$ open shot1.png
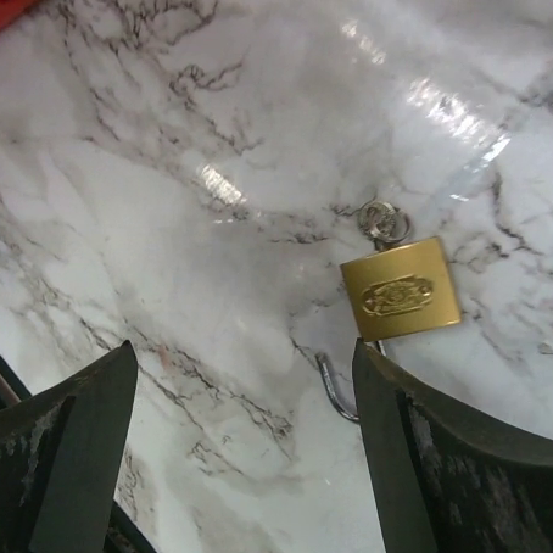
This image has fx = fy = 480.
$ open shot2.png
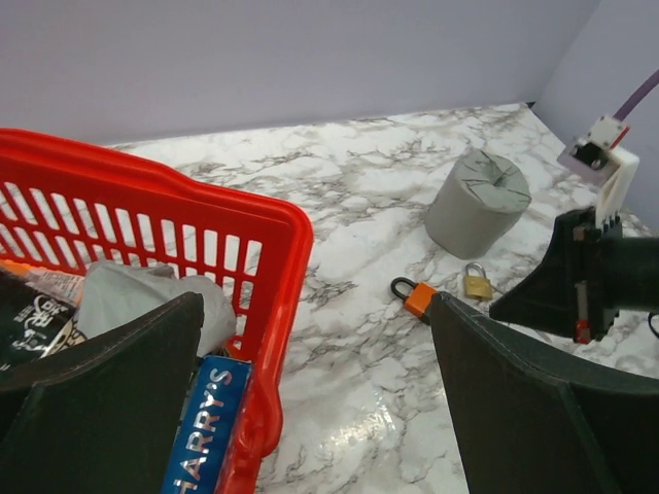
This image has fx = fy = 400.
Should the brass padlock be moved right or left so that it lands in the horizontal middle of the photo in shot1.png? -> left
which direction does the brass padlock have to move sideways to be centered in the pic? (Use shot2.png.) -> left
